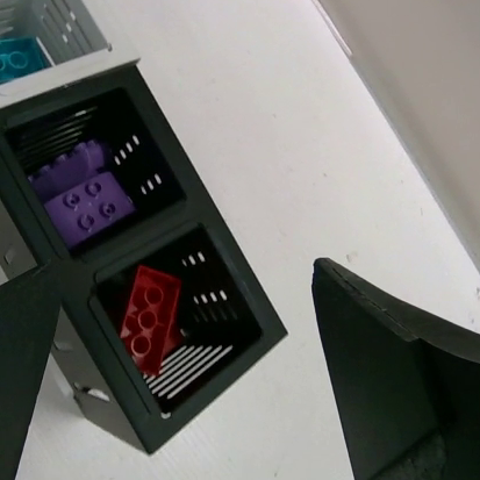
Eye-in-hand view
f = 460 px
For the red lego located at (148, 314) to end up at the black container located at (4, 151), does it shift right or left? left
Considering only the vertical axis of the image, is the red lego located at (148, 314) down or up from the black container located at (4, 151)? down
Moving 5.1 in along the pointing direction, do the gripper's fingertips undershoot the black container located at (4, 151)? no
